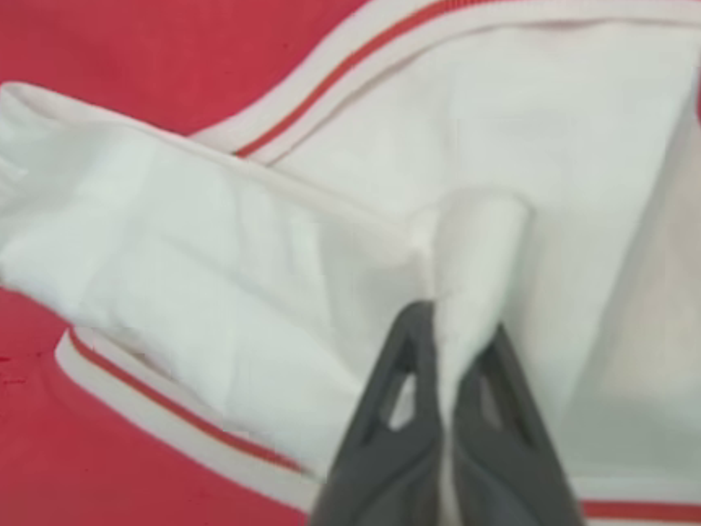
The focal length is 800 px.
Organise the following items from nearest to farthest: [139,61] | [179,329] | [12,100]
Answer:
1. [179,329]
2. [12,100]
3. [139,61]

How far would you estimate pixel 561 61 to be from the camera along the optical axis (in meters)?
0.124

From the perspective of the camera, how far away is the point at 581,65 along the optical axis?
0.401 ft

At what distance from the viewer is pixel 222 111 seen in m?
0.174

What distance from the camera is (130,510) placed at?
0.598ft

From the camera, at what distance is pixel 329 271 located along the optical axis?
0.125 meters

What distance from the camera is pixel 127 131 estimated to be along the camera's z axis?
0.152 meters

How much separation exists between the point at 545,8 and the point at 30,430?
148 mm

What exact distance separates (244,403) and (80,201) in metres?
0.053

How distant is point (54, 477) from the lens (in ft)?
0.620

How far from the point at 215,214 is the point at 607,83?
0.067 m

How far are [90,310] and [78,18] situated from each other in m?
0.080

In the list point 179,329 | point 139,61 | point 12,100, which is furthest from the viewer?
point 139,61

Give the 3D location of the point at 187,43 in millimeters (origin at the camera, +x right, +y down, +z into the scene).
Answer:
(-35, -48, 181)

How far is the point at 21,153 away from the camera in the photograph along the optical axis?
0.160 metres

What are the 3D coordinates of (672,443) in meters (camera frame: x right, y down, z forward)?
(0.055, 0.031, 0.129)

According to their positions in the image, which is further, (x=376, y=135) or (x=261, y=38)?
(x=261, y=38)

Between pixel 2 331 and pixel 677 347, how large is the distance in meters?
0.166

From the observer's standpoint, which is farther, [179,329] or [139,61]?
[139,61]

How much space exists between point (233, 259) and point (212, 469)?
5.6 centimetres

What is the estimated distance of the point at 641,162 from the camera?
11.7 centimetres

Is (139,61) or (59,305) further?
(139,61)

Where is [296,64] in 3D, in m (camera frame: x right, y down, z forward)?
(-0.010, -0.040, 0.163)
